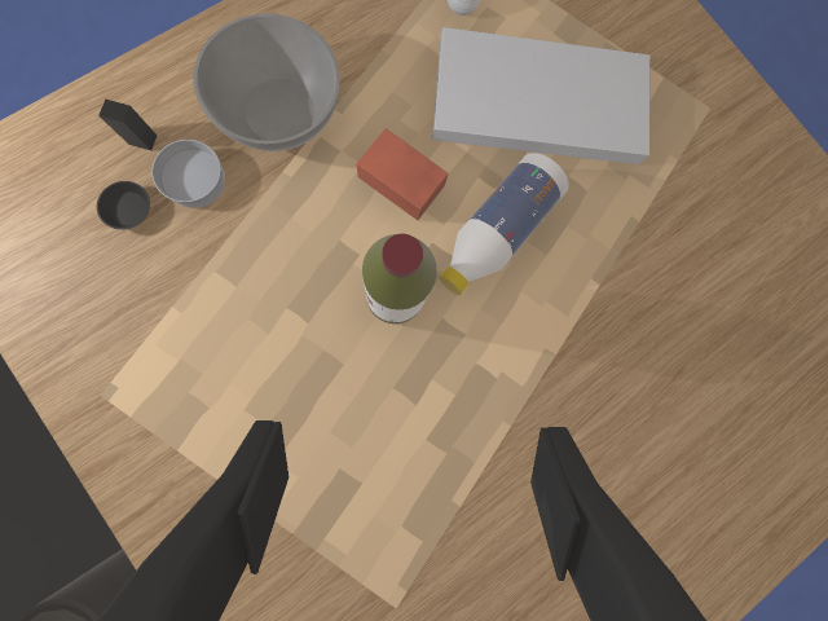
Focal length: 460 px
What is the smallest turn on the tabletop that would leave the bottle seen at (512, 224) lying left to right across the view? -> 50°.
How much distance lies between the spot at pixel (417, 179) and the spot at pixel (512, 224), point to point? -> 111 mm.
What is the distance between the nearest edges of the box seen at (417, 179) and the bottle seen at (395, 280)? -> 57 mm.
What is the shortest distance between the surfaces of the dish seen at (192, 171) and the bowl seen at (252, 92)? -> 25 mm.
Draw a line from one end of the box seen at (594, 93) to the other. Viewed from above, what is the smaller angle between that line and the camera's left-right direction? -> 5°.
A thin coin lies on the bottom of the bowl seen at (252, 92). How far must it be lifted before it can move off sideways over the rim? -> 56 mm.
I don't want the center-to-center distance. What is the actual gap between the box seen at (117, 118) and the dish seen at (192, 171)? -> 23 mm.
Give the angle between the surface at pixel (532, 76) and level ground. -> 0°.
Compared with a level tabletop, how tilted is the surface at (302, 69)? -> 50°.
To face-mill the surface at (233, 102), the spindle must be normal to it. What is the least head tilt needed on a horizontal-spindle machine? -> 42°.
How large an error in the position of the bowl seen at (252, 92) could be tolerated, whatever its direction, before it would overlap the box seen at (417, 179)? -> 48 mm.
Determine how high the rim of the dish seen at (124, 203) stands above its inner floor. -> 10 mm.
